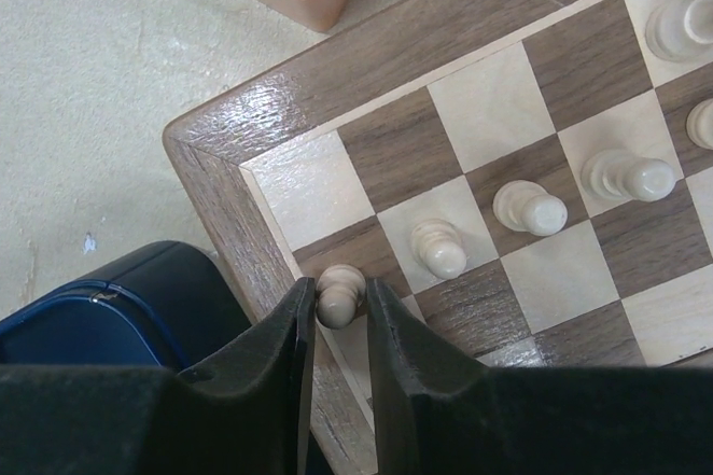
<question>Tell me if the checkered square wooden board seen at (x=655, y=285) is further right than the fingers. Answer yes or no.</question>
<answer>yes</answer>
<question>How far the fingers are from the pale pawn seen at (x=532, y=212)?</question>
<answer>The fingertips are 6.2 centimetres from the pale pawn seen at (x=532, y=212).</answer>
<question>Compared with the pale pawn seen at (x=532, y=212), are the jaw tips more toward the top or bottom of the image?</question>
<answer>The jaw tips are closer to the bottom edge than the pale pawn seen at (x=532, y=212).</answer>
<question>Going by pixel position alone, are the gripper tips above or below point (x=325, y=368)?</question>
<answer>In the photo, the gripper tips are above point (x=325, y=368).</answer>
